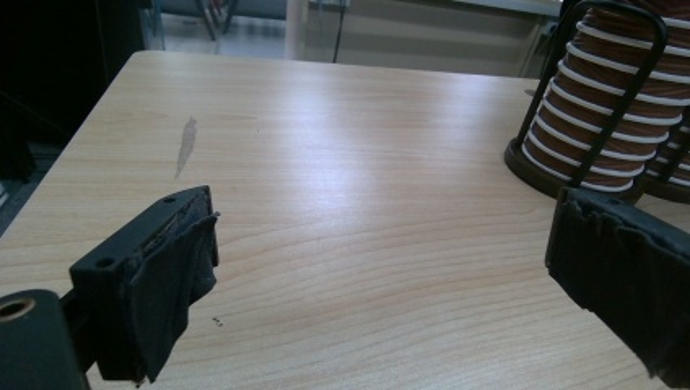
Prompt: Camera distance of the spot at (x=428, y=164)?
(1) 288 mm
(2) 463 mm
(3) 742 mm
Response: 1

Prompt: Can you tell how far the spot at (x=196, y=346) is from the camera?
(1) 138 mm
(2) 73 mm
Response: 1

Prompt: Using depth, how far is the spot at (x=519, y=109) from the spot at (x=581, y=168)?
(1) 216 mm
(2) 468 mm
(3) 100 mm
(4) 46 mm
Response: 1

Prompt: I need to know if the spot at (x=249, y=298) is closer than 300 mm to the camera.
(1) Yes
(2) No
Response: 1

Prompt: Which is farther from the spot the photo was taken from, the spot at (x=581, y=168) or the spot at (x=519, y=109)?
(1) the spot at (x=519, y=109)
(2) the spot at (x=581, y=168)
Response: 1

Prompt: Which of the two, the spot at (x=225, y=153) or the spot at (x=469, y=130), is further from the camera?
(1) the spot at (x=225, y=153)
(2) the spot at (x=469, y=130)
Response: 2

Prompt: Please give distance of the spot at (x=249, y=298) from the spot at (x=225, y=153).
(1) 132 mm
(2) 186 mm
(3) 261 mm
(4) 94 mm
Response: 1

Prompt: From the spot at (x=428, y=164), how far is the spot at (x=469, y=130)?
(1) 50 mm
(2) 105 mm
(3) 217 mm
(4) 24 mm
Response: 2

